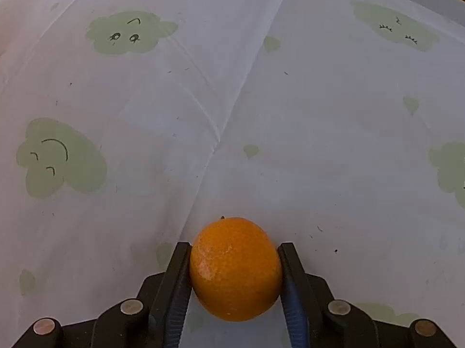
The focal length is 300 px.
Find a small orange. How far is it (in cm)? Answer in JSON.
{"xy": [234, 258], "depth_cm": 9.4}
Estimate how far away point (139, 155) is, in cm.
13.9
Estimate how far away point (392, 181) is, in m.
0.133
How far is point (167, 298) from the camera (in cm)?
8.0
